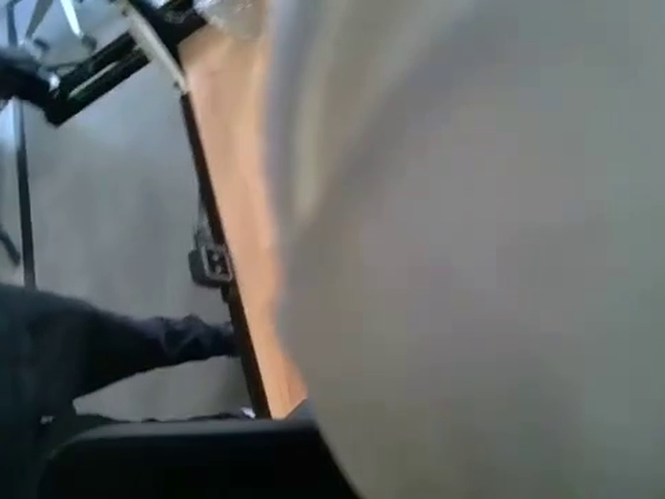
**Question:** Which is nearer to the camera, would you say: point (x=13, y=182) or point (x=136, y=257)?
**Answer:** Point (x=136, y=257)

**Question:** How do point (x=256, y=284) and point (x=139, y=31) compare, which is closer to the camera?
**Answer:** Point (x=256, y=284)

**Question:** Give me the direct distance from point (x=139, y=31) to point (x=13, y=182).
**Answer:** About 2.1 meters

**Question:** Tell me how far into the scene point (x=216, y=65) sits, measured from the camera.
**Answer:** About 0.7 meters

